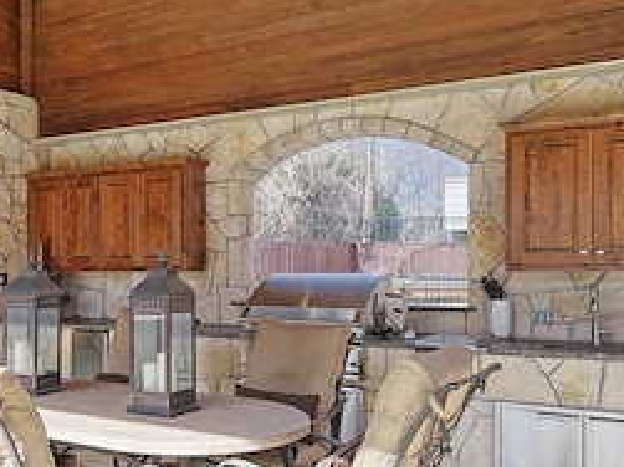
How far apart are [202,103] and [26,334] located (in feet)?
10.6

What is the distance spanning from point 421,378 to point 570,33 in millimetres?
3291

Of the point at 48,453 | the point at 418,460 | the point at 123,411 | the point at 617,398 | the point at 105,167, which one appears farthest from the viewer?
the point at 105,167

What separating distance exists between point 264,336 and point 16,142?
3.65 m

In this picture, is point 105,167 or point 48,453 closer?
point 48,453

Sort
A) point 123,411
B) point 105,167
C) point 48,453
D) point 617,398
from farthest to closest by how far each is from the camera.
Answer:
point 105,167 > point 617,398 > point 123,411 > point 48,453

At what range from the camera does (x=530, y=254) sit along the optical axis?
4.91m

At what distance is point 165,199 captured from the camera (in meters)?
6.12

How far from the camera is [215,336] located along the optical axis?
5.56 metres

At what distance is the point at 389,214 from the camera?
30.4 feet

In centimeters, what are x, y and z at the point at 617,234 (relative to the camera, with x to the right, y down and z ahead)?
(164, 2, 474)

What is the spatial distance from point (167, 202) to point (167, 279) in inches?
123

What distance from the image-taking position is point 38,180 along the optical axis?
21.8ft

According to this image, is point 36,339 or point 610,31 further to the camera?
point 610,31

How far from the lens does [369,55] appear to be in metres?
5.61

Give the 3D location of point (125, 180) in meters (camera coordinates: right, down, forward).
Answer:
(-1.53, -0.44, 6.30)

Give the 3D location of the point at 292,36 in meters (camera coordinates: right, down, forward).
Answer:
(-0.18, -1.39, 5.75)

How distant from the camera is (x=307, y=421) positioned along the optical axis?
3179mm

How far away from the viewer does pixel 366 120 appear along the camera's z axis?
5792mm

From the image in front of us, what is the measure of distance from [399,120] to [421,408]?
3.48m

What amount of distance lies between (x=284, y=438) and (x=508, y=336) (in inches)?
106

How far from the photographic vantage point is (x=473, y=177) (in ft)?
17.9

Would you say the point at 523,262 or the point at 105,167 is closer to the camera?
the point at 523,262
